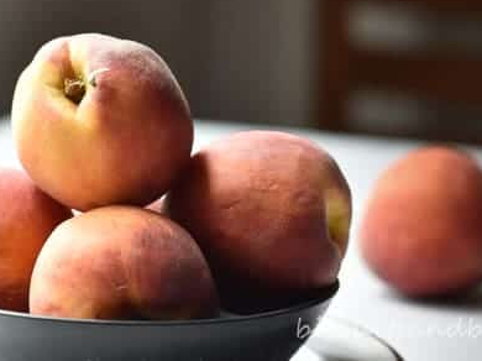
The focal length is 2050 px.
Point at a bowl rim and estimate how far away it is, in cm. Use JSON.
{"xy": [99, 323], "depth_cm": 78.4}
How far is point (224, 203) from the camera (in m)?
0.845
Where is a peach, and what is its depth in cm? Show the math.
Location: (121, 268)
Edges: (35, 266), (210, 273)
Apparent span = √((210 - 35)² + (273 - 266)²) = 175 px
Real span ≈ 6.8 cm
Distance = focal length × real span / apparent span = 2050 × 6.8 / 175 = 79.7 cm
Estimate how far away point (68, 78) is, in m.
0.848
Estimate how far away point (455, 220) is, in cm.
107.5
